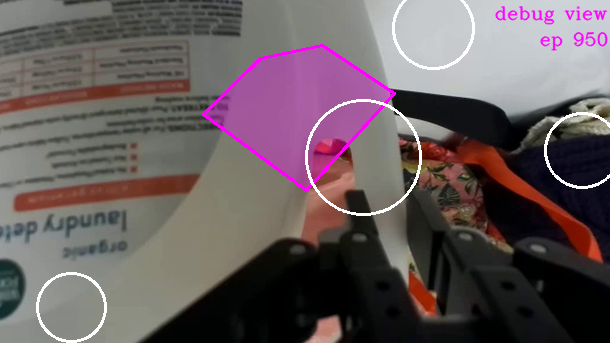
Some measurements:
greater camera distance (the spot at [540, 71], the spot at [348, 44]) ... The spot at [540, 71]
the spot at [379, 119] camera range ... 18 centimetres
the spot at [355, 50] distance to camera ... 18 centimetres
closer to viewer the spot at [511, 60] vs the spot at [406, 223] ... The spot at [406, 223]
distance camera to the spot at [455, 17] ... 29 centimetres
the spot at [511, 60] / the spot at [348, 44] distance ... 22 centimetres
